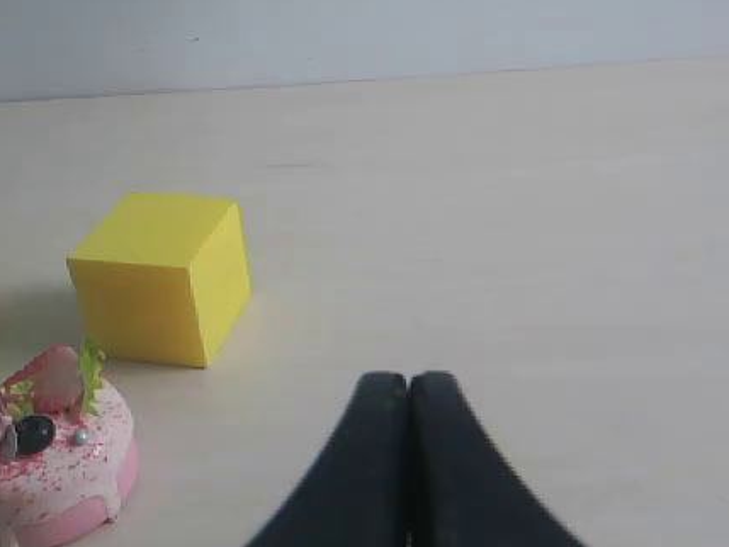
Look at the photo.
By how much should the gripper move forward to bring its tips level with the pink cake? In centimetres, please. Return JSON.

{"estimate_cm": 14.8}

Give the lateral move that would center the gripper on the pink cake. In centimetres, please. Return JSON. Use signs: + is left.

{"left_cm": 12.6}

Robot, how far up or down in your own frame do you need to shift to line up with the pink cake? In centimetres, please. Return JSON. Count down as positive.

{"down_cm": 11.9}

